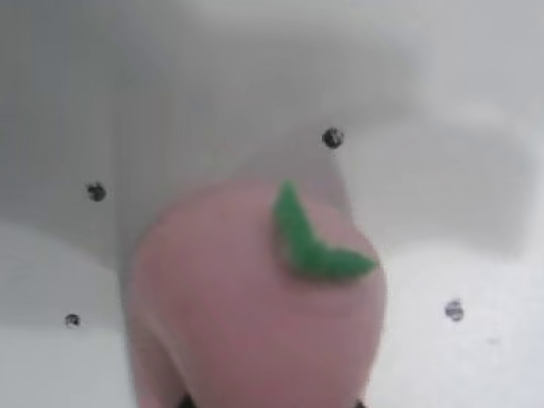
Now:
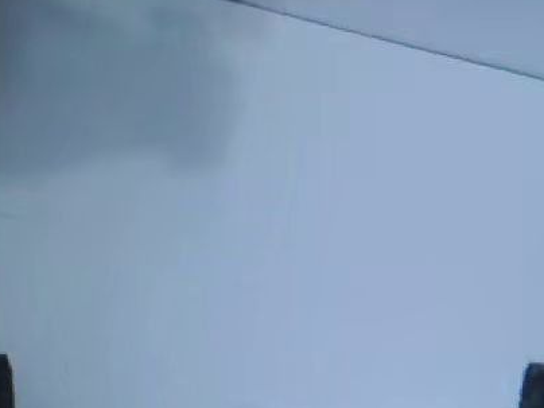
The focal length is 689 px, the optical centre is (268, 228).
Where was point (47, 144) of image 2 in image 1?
out of view
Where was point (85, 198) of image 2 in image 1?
out of view
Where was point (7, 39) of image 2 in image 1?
out of view
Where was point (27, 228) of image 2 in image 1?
out of view
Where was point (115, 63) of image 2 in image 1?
out of view
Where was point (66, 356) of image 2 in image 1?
out of view
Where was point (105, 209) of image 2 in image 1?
out of view
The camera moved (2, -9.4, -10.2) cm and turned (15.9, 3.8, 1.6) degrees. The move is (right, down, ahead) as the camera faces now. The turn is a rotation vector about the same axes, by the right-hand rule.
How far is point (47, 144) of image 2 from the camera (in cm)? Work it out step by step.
Match in image 1: out of view, so can't triangulate
Depth: about 30.6 cm
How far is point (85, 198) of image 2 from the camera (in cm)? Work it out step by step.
Match in image 1: out of view, so can't triangulate
Depth: about 30.5 cm
